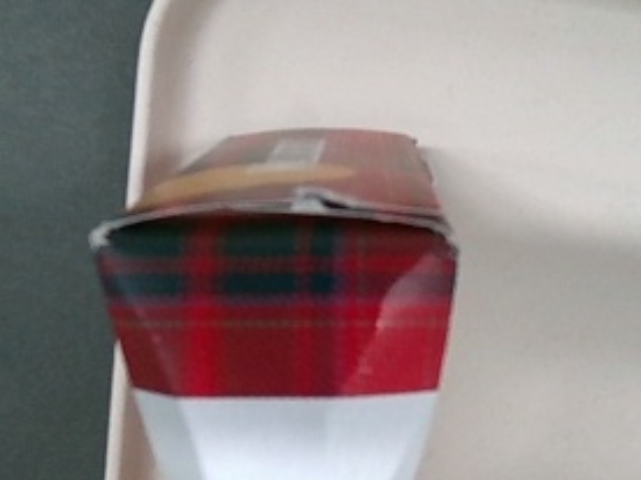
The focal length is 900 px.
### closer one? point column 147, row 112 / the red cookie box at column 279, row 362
the red cookie box at column 279, row 362

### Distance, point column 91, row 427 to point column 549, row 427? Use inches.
4.3 inches

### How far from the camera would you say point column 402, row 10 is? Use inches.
8.0 inches

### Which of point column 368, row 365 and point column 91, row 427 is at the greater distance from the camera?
point column 91, row 427

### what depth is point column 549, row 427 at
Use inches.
8.4 inches

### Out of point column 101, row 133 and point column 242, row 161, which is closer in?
point column 242, row 161

